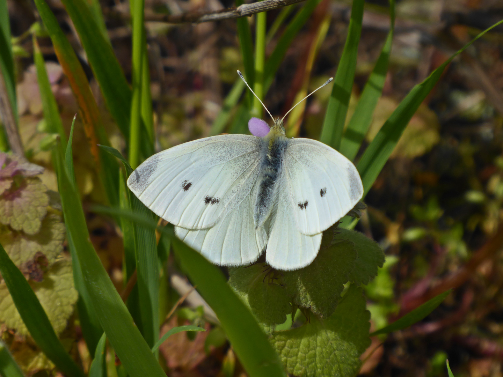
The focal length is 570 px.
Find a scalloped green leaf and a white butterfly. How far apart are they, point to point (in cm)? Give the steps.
Scalloped green leaf: pixel (322, 279), depth ≈ 10.1 cm
White butterfly: pixel (250, 193), depth ≈ 11.5 cm
Gap in the image plane ≈ 2.0 cm
Depth gap = 11.5 − 10.1 = 1.4 cm
Total distance = √(gap in the image plane² + depth gap²) = √(2.0² + 1.4²) = 2.4 cm
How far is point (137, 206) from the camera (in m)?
0.108
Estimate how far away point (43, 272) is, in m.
0.115
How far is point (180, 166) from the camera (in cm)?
10.9
